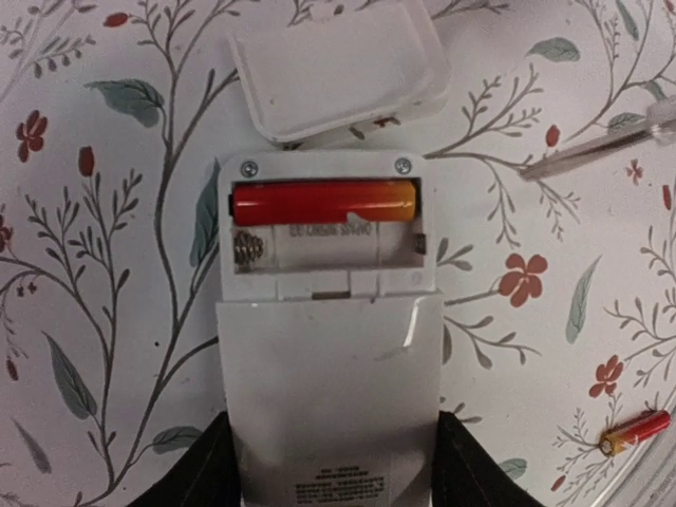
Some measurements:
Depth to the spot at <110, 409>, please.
0.094 meters
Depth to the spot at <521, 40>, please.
0.098 meters
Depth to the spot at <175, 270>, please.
0.094 meters
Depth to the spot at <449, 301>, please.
0.100 meters
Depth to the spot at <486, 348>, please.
0.101 meters
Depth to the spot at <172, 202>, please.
0.093 meters
